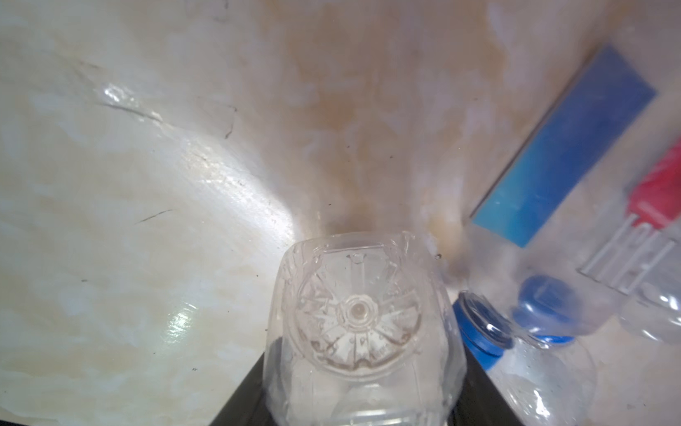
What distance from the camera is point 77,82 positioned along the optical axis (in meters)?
0.091

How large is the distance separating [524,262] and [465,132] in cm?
9.8

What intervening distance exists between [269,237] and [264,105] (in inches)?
2.18

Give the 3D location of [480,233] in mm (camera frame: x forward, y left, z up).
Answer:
(146, -77, -10)

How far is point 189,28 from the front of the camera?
0.285 ft

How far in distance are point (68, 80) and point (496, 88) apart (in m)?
0.150

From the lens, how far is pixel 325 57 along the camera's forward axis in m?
0.095

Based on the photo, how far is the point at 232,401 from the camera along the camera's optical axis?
0.231ft

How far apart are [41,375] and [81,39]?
15.9 cm

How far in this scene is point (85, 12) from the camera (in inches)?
3.25

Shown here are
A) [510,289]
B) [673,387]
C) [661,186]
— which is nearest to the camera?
[661,186]

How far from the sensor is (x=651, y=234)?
3.37 inches

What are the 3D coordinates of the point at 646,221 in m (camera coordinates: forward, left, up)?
(0.082, -0.099, -0.003)

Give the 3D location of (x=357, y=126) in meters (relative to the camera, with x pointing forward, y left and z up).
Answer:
(0.108, -0.007, 0.032)

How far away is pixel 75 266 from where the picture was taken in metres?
0.125

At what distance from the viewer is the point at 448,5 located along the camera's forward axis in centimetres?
9.0

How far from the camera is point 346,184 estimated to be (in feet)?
0.397

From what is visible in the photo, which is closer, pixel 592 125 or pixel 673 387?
pixel 592 125

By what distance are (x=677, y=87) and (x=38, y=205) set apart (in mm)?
275

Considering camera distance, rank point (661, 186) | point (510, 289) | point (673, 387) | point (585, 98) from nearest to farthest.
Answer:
point (661, 186), point (585, 98), point (510, 289), point (673, 387)

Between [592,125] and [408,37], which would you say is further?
[592,125]

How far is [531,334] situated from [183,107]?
0.194 m
